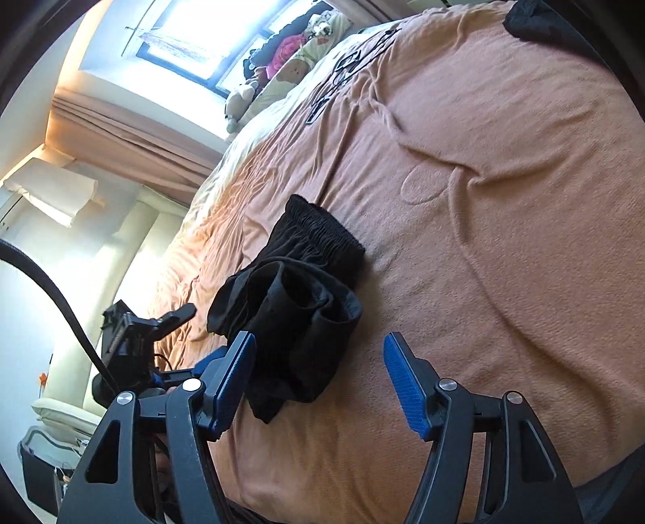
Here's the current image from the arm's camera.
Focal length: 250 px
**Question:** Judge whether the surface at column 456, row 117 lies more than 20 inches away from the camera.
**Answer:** no

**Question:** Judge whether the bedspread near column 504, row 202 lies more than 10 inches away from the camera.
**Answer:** no

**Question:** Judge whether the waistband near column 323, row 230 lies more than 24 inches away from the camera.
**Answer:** no

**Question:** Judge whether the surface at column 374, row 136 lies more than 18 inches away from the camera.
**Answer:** no

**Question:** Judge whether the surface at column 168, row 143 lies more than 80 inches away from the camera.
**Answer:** no

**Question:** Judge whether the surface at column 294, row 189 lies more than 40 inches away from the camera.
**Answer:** no

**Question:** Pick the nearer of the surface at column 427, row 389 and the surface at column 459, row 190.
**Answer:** surface at column 427, row 389

